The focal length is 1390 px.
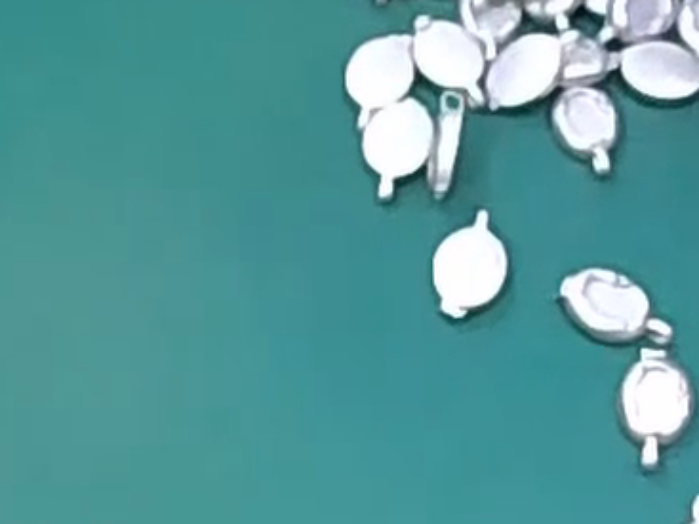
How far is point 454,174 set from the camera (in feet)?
0.938

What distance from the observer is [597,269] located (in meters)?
0.274

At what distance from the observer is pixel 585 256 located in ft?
0.913

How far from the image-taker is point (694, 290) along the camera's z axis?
0.900ft

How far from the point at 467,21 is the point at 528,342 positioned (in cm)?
7.7

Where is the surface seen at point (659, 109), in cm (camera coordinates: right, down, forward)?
(6.6, -3.3, 29.5)

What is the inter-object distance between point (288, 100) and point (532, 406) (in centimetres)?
8.5

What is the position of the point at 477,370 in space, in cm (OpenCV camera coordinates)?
(2.5, 2.1, 26.9)

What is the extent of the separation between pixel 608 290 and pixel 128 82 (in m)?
0.113

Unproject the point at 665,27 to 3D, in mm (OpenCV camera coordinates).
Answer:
(69, -51, 302)

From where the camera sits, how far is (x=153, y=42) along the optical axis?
1.015 feet

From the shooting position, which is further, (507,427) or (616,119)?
(616,119)

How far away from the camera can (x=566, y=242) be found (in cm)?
28.0

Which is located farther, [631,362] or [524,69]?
[524,69]

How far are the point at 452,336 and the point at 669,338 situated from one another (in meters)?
0.042

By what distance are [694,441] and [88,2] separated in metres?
0.165

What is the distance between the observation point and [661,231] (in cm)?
28.2

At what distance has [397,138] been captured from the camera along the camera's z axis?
0.292 m

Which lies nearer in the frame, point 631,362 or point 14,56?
point 631,362

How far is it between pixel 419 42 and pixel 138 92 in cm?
6.2

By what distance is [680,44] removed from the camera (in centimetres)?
30.0
